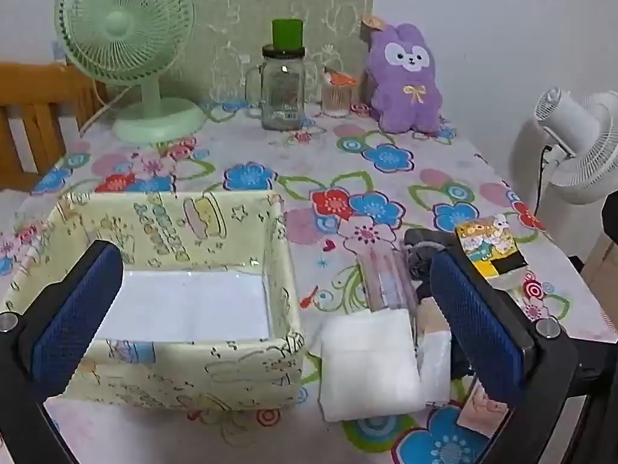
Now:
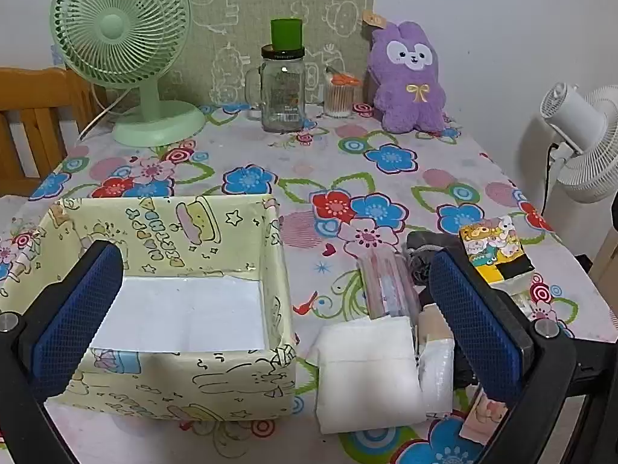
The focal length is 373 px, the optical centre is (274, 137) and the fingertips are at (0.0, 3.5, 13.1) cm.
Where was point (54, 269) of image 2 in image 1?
[62, 264]
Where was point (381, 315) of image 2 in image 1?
[380, 308]
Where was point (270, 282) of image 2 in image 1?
[278, 275]
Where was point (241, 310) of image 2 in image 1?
[245, 303]
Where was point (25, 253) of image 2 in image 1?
[34, 246]
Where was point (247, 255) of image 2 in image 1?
[251, 249]
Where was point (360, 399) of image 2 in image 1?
[361, 388]
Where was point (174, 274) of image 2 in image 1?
[179, 268]
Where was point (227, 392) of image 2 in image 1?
[238, 381]
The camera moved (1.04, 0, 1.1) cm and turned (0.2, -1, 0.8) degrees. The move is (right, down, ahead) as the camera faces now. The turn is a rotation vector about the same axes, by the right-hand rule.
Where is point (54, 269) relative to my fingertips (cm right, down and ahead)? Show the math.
Match in image 1: (62, 264)
Lens distortion: too large to triangulate
Estimated depth ≈ 25.2 cm
Right of the camera ≈ -17.9 cm
Down from the camera ≈ 10.8 cm
Offset = (right, down, depth) − fingertips = (-17.9, 10.8, 25.2) − (0.0, 3.5, 13.1) = (-17.9, 7.3, 12.1) cm
Between the fingers? no
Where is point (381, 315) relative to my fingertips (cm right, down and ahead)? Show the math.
Match in image 1: (380, 308)
Lens distortion: too large to triangulate
Estimated depth ≈ 27.8 cm
Right of the camera ≈ 9.0 cm
Down from the camera ≈ 14.9 cm
Offset = (right, down, depth) − fingertips = (9.0, 14.9, 27.8) − (0.0, 3.5, 13.1) = (9.0, 11.4, 14.7) cm
Between the fingers? no
